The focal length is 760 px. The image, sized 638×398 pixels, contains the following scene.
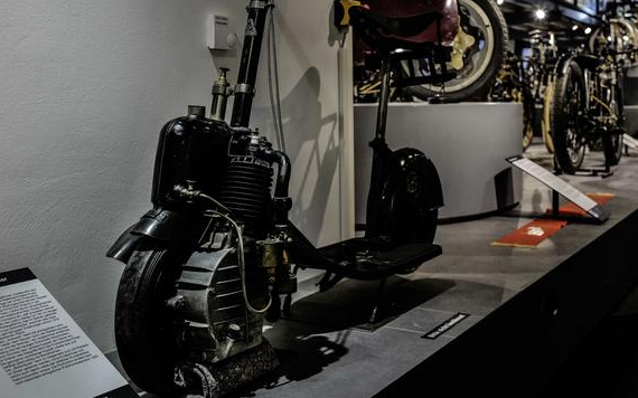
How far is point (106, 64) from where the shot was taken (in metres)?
2.08

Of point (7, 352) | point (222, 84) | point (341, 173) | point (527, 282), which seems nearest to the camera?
point (7, 352)

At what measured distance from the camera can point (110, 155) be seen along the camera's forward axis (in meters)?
2.11

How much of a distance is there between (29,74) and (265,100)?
0.99 m

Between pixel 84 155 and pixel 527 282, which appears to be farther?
pixel 527 282

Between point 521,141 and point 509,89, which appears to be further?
point 509,89

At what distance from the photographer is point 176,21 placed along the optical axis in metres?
2.28

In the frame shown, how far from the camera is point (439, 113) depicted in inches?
166

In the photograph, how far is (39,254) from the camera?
1.97 m

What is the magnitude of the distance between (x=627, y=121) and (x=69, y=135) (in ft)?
32.7

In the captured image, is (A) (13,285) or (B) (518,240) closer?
(A) (13,285)

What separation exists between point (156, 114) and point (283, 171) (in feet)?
1.78

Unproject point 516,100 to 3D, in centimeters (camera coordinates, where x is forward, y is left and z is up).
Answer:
(869, -231, 116)

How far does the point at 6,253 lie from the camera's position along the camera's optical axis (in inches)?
74.1

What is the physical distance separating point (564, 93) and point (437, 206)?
3.08 m

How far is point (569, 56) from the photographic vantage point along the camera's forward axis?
562 centimetres

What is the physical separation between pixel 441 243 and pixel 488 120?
1.06 meters

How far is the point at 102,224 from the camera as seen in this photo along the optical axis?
6.93 ft

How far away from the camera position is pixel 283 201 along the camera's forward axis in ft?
6.15

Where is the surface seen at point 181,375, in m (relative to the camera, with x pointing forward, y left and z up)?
(1.76, 0.31, -0.40)

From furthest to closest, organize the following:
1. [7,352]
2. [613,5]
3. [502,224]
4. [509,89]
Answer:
[613,5], [509,89], [502,224], [7,352]

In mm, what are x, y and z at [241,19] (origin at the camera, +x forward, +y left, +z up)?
(2536, 261, 605)

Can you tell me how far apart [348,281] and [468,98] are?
2.49 m
